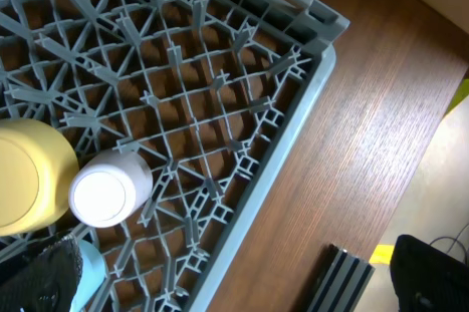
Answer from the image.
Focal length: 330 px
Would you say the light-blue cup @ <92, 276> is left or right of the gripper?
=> Should be left.
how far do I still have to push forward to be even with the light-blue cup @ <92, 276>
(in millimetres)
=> It's 169 mm.
